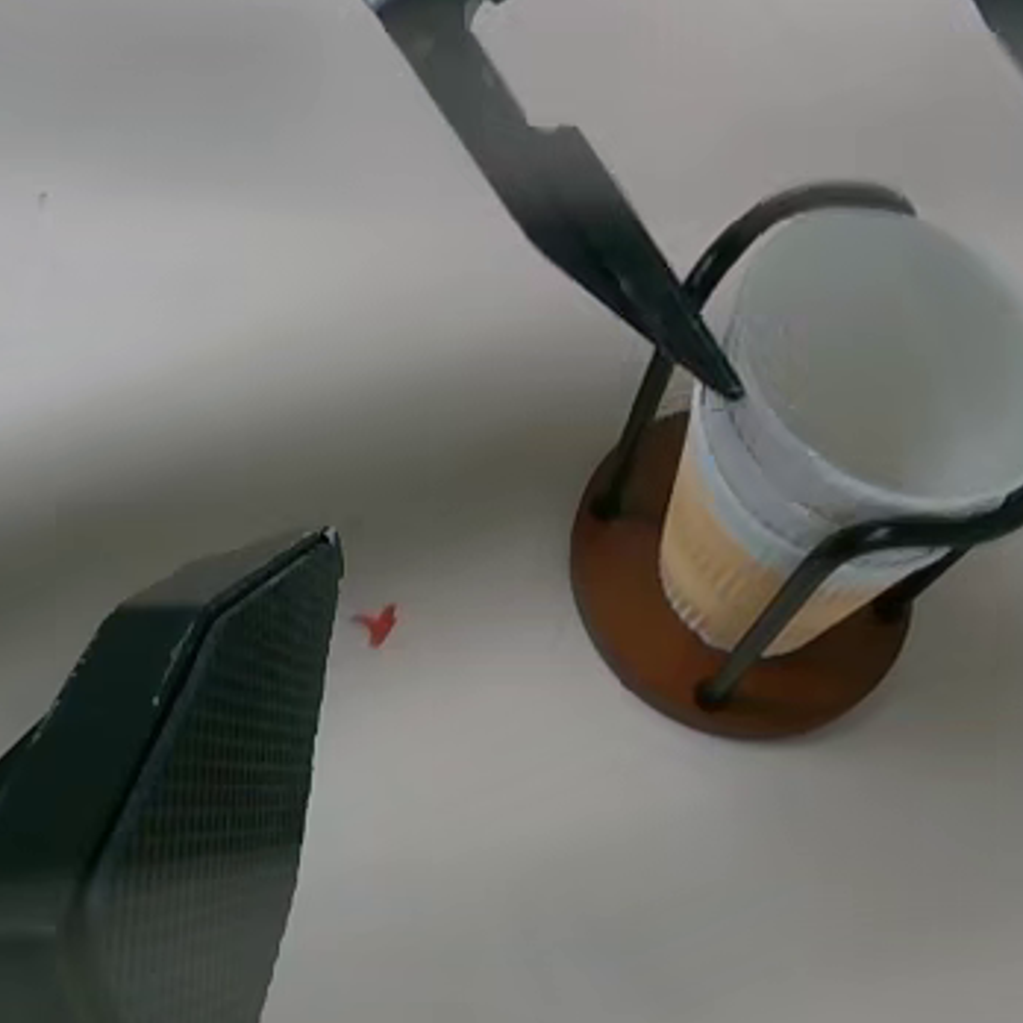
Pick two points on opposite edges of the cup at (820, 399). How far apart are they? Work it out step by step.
Real span ≈ 6.2 cm
Edge pixels: (748, 261), (882, 516)
Span in pixels = √((882 - 748)² + (516 - 261)²) = 288 px
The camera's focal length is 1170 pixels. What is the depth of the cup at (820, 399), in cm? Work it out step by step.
Depth = focal length · real span / span in pixels = 1170 · 6.2 / 288 = 25.2 cm
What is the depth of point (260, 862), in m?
0.081
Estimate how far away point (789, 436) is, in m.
0.233
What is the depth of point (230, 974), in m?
0.074
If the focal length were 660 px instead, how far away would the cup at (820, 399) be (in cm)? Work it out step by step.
Depth = focal length · real span / span in pixels = 660 · 6.2 / 288 = 14.2 cm
